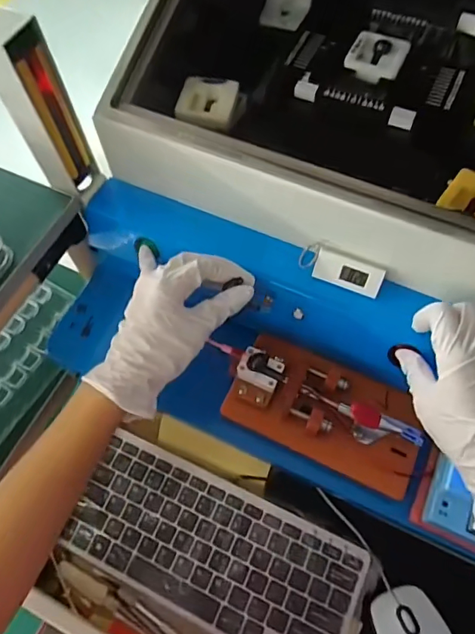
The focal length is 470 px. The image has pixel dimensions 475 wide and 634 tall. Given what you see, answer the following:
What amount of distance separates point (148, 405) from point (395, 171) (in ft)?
0.93

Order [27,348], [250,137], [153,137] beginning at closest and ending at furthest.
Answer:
[153,137], [250,137], [27,348]

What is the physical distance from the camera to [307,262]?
1.331 feet

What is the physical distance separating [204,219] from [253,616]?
1.183ft

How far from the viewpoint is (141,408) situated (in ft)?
1.18

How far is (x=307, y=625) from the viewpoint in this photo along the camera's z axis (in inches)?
16.12

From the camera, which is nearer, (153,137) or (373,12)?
(153,137)

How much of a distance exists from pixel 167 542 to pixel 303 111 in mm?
420

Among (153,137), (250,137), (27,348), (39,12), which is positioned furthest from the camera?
(39,12)

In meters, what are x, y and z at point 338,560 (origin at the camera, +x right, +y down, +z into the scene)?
(0.091, 0.218, 0.423)

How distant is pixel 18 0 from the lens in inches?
71.78

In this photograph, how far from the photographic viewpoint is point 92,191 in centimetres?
46.2

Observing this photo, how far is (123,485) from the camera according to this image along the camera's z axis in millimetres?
465

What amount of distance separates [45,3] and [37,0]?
0.03m

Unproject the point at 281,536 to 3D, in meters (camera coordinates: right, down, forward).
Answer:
(0.041, 0.203, 0.436)

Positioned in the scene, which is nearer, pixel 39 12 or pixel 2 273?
pixel 2 273

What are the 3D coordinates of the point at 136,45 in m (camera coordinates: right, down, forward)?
(-0.086, -0.233, 0.406)

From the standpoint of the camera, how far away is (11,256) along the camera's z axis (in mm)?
408

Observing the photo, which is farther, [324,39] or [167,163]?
[324,39]

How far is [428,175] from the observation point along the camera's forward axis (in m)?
0.39

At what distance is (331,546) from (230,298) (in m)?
0.25

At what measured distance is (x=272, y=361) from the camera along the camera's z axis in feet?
1.36

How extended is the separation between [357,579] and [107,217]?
1.343 feet
